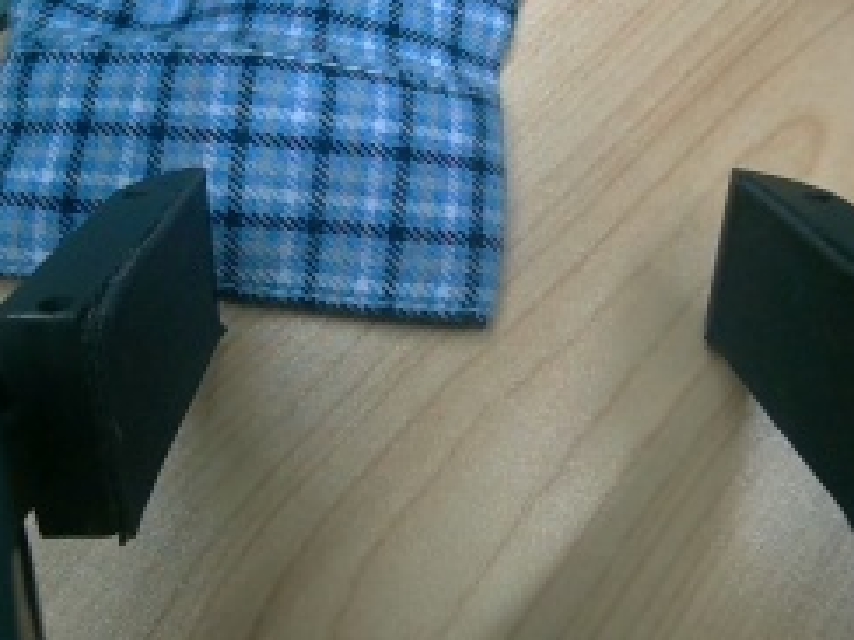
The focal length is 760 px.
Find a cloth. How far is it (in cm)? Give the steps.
Location: (264, 1)
Edge pixels: (11, 14), (502, 62)
Size in pixels = √((502 − 11)² + (62 − 14)²) = 493 px
True size ≈ 7.7 cm
Depth = focal length × true size ÷ size in pixels = 760 × 7.7 ÷ 493 = 11.9 cm
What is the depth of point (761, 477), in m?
0.10
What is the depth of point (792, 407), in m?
0.08
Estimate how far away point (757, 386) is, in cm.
8.4
